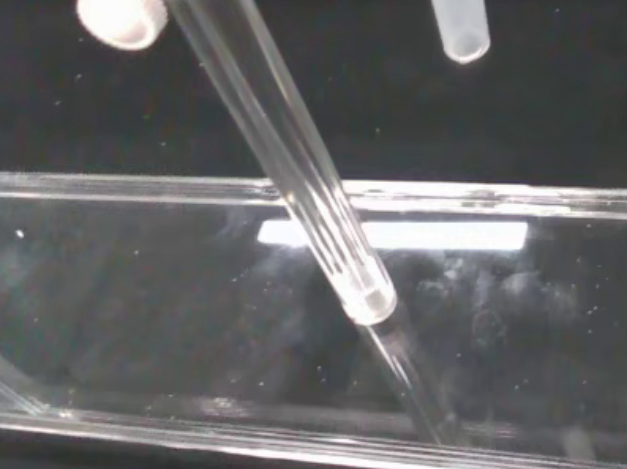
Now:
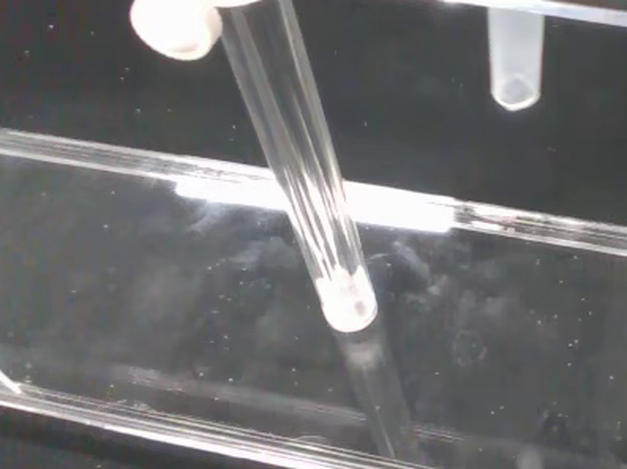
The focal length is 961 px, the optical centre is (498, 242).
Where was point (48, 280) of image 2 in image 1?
[84, 309]
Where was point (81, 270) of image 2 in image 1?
[115, 296]
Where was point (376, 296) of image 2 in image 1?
[394, 286]
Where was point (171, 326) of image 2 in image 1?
[202, 339]
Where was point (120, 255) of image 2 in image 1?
[150, 277]
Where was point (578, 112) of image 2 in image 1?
[584, 89]
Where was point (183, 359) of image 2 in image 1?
[215, 369]
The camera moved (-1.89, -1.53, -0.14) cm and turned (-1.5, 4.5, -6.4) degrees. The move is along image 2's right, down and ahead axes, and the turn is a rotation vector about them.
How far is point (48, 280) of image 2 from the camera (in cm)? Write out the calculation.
Match in image 1: (84, 309)
Lens distortion: small
Corrected for the turn = (84, 309) rotated by (1.5, -4.5, 6.4) degrees = (-12, 233)
Parallax in x = -12 - 48 = -60 px
Pixels from centre = -12 - 498 = -510 px
Depth = (focal length * move right - pixels from centre * move ahead) / parallax = (961 * (-1.89) - (-510) * (-0.14)) / (-60) = (-1816.29 - 71.4) / (-60) = -1887.69 / (-60) = 31.5 cm
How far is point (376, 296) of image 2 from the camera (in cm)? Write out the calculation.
Match in image 1: (394, 286)
Lens distortion: small
Corrected for the turn = (394, 286) rotated by (1.5, -4.5, 6.4) degrees = (314, 245)
Parallax in x = 314 - 376 = -62 px
Pixels from centre = 314 - 498 = -184 px
Depth = (focal length * move right - pixels from centre * move ahead) / parallax = (961 * (-1.89) - (-184) * (-0.14)) / (-62) = (-1816.29 - 25.76) / (-62) = -1842.05 / (-62) = 29.7 cm
